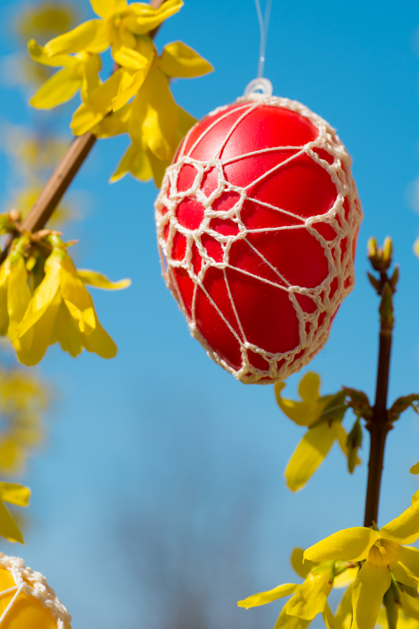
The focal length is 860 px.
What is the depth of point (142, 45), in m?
0.18
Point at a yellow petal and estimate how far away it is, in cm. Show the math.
Position in the image: (159, 115)
Endpoints: (154, 68), (164, 159)
Span in the image = √((164 − 154)² + (159 − 68)²) = 92 px
Real span ≈ 1.9 cm
Depth = focal length × real span ÷ span in the image = 860 × 1.9 ÷ 92 = 17.8 cm
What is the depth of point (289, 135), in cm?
16.5
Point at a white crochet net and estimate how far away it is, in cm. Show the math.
Position in the image: (330, 247)
Endpoints: (247, 96), (278, 380)
Span in the image = √((278 − 247)² + (380 − 96)²) = 286 px
Real span ≈ 5.5 cm
Depth = focal length × real span ÷ span in the image = 860 × 5.5 ÷ 286 = 16.5 cm
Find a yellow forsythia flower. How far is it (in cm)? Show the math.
Position in the image: (318, 427)
Endpoints: (300, 488), (317, 373)
Span in the image = √((317 − 300)² + (488 − 373)²) = 116 px
Real span ≈ 2.6 cm
Depth = focal length × real span ÷ span in the image = 860 × 2.6 ÷ 116 = 19.3 cm
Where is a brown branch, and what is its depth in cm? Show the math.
Position in the image: (381, 387)
Endpoints: (369, 526), (389, 239)
Span in the image = √((389 − 369)² + (526 − 239)²) = 288 px
Real span ≈ 6.2 cm
Depth = focal length × real span ÷ span in the image = 860 × 6.2 ÷ 288 = 18.5 cm
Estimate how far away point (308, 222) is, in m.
0.16
